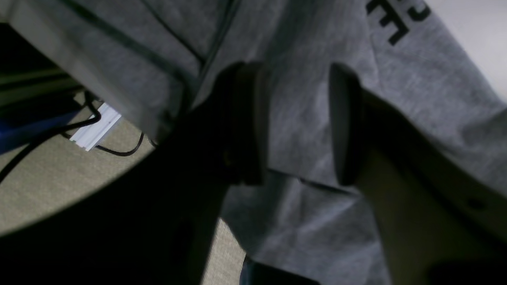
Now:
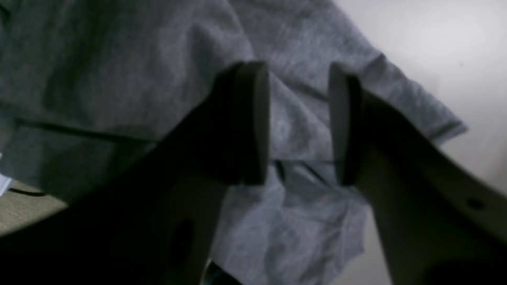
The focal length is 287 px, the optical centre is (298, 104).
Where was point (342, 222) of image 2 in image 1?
hidden
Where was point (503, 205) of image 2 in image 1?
on the gripper
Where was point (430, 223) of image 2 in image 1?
on the gripper
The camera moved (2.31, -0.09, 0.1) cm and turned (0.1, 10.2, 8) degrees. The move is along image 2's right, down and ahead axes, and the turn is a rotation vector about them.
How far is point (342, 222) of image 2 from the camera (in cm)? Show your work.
In image 1: hidden, so can't triangulate
Depth by eye ≈ 25.4 cm
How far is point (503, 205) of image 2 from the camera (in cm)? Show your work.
In image 1: it moves with the camera, so can't triangulate
Depth by eye ≈ 5.3 cm
